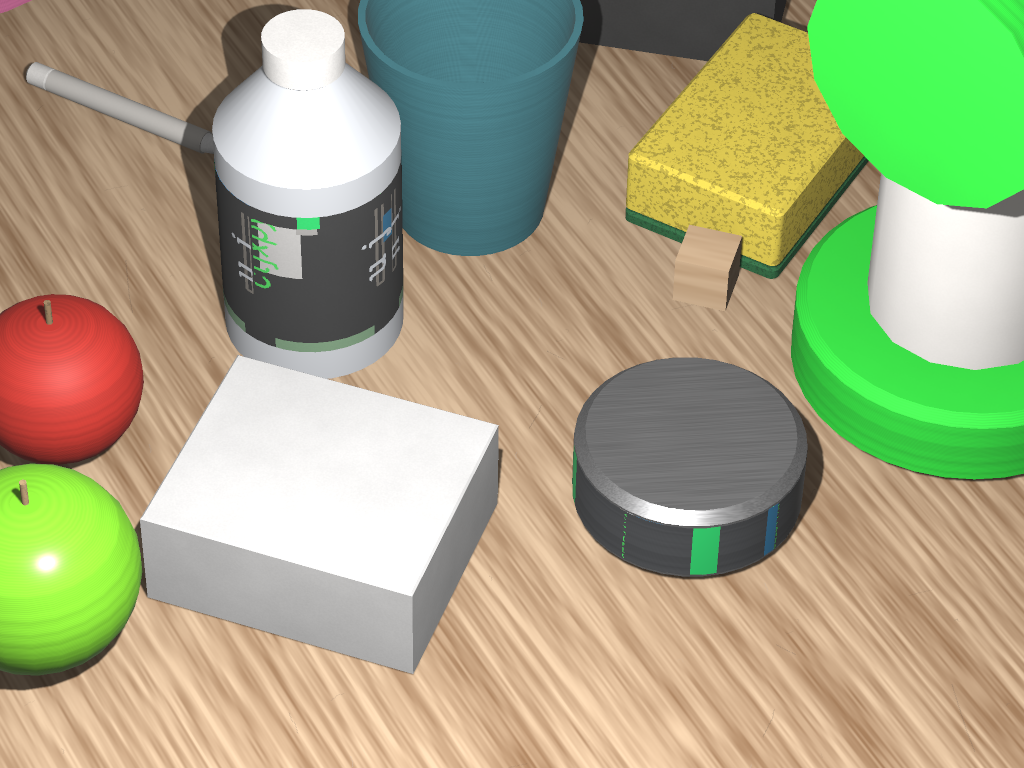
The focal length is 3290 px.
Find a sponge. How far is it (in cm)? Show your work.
Pixel: (745, 150)
Edges: (678, 96), (827, 212)
Span in pixels = √((827 - 678)² + (212 - 96)²) = 189 px
Actual span ≈ 7.6 cm
Distance = focal length × actual span / span in pixels = 3290 × 7.6 / 189 = 132.3 cm
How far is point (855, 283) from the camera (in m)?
1.251
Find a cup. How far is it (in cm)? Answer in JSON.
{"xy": [474, 129], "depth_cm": 125.0}
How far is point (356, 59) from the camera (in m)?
1.394
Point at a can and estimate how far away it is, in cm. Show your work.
Pixel: (688, 466)
Edges: (573, 453), (803, 479)
Span in pixels = √((803 - 573)² + (479 - 453)²) = 231 px
Actual span ≈ 8.4 cm
Distance = focal length × actual span / span in pixels = 3290 × 8.4 / 231 = 119.6 cm
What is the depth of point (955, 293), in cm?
119.5
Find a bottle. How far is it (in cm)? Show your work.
Pixel: (310, 205)
Edges: (217, 197), (401, 191)
Span in pixels = √((401 - 217)² + (197 - 191)²) = 184 px
Actual span ≈ 6.8 cm
Distance = focal length × actual span / span in pixels = 3290 × 6.8 / 184 = 121.6 cm
